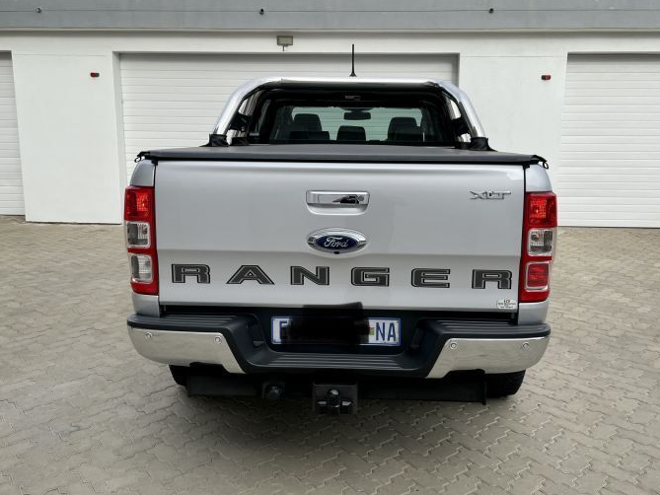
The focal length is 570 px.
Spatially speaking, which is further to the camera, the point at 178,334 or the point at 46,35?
the point at 46,35

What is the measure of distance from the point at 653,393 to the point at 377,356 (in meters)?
2.39

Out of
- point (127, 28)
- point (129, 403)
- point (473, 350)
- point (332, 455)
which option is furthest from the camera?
point (127, 28)

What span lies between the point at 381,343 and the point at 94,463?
5.43ft

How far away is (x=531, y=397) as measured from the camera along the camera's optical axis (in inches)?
149

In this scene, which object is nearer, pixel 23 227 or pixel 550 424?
pixel 550 424

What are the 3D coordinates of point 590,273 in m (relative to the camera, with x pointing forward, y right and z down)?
(7.13, 3.32, 0.33)

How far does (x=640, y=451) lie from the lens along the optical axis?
310cm

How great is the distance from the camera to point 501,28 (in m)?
9.18

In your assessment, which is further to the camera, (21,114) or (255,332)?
(21,114)

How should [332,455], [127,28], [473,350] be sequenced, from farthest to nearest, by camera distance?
[127,28]
[332,455]
[473,350]

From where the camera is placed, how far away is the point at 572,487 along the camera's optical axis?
9.11 ft

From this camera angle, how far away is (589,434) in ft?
10.8

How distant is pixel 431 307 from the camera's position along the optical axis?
2.56 meters

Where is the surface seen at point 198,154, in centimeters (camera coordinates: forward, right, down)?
(252, -58, -41)

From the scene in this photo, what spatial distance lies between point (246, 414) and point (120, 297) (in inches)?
122

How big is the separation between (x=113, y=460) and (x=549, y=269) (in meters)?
2.41

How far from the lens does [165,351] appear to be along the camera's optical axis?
8.43 ft

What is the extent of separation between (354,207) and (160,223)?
87 centimetres

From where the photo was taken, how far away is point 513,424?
342cm

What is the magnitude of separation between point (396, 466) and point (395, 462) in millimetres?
38

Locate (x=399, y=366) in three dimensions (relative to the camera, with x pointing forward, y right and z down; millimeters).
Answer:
(2520, 308, 527)

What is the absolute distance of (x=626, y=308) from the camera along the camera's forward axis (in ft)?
18.9
